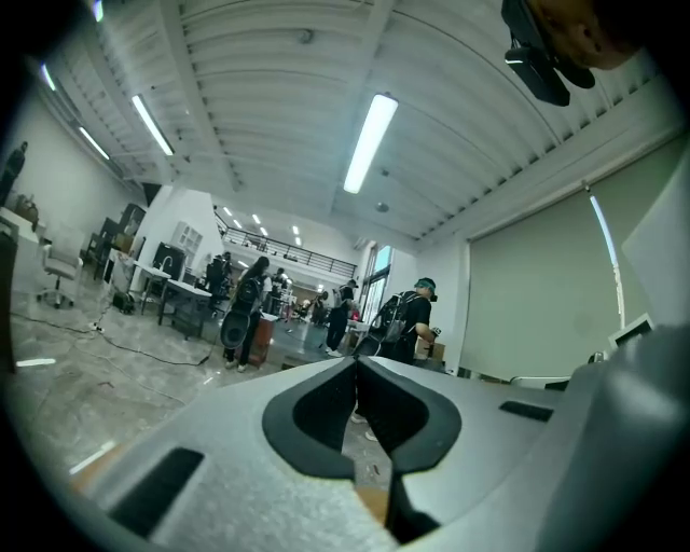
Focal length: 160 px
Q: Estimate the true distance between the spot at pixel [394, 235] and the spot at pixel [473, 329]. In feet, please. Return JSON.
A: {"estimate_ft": 6.9}
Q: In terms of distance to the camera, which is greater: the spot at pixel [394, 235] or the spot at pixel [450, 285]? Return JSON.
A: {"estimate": "spot at pixel [394, 235]"}
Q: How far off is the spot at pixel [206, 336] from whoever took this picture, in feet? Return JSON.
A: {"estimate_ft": 6.9}
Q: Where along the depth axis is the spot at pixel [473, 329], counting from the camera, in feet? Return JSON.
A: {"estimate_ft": 5.7}
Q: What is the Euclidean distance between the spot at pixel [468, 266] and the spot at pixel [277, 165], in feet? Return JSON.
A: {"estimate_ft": 10.3}
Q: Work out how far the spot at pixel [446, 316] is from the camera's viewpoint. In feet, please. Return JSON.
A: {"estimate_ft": 6.6}
